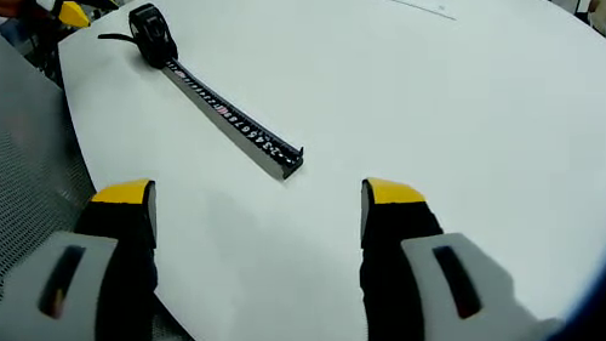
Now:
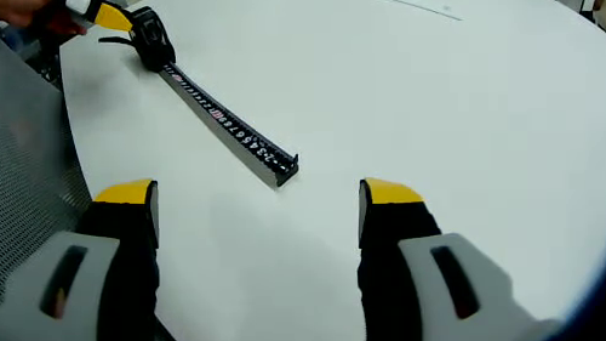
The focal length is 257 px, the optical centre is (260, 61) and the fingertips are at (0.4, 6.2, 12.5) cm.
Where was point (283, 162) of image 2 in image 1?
[288, 155]
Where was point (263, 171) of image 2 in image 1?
[269, 164]
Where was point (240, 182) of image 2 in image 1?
[244, 176]
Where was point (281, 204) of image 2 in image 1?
[285, 199]
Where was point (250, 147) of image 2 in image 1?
[256, 141]
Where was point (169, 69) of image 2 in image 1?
[171, 66]
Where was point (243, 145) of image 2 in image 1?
[248, 139]
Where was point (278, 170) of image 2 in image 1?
[284, 163]
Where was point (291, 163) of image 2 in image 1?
[297, 156]
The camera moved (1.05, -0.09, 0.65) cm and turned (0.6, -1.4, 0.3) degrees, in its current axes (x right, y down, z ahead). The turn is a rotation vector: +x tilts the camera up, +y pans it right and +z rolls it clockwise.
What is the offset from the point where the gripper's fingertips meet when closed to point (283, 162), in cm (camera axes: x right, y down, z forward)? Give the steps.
In image 1: (288, 155)
Lens distortion: small
With the camera's turn undone = (288, 155) rotated by (-0.6, 1.4, -0.3) degrees = (295, 158)
Shift in x = 295 - 283 = 12 px
Pixels from centre = 295 - 260 = 35 px
Depth = (focal length * move right - pixels from centre * move ahead) / shift = (257 * 1.05 - 35 * 0.65) / 12 = (269.85 - 22.75) / 12 = 247.1 / 12 = 20.6 cm
Right of the camera: about 1.9 cm
Down from the camera: about 8.5 cm
From the fingertips = (right, down, depth) - fingertips = (1.9, 8.5, 20.6) - (0.4, 6.2, 12.5) = (1.5, 2.3, 8.1) cm
Between the fingers? no
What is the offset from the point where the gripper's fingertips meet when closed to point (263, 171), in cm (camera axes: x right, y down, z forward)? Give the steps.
In image 1: (269, 164)
Lens distortion: small
With the camera's turn undone = (269, 164) rotated by (-0.6, 1.4, -0.3) degrees = (276, 167)
Shift in x = 276 - 263 = 13 px
Pixels from centre = 276 - 260 = 16 px
Depth = (focal length * move right - pixels from centre * move ahead) / shift = (257 * 1.05 - 16 * 0.65) / 13 = (269.85 - 10.4) / 13 = 259.45 / 13 = 20.0 cm
Right of the camera: about 0.2 cm
Down from the camera: about 9.2 cm
From the fingertips = (right, down, depth) - fingertips = (0.2, 9.2, 20.0) - (0.4, 6.2, 12.5) = (-0.2, 3.0, 7.5) cm
Between the fingers? no
